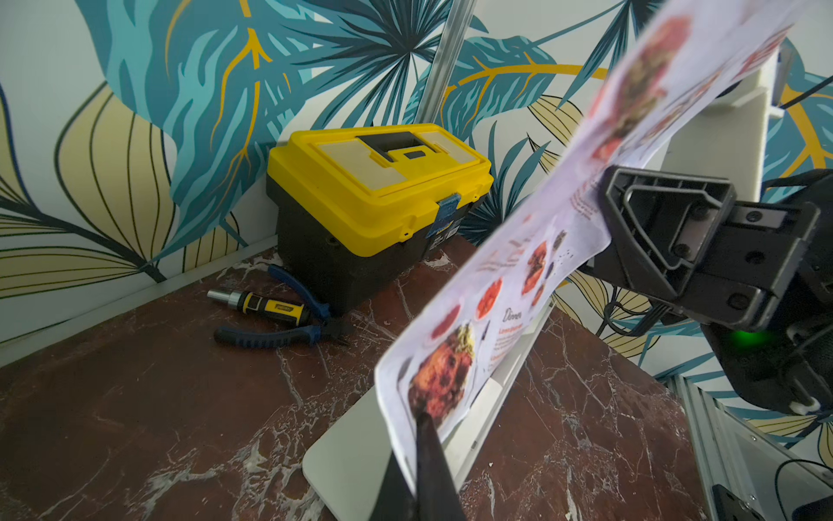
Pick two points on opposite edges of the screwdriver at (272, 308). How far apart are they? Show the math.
Physical span ≈ 12.0 cm
Edge pixels: (208, 293), (308, 317)
Span in pixels = √((308 - 208)² + (317 - 293)²) = 103 px
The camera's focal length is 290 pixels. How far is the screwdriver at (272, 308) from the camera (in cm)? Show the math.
Distance = focal length · physical span / span in pixels = 290 · 12.0 / 103 = 33.8 cm
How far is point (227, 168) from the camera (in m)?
0.364
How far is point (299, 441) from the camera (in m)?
0.292
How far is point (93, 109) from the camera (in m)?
0.240
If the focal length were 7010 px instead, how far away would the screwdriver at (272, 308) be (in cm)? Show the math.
Distance = focal length · physical span / span in pixels = 7010 · 12.0 / 103 = 816.7 cm
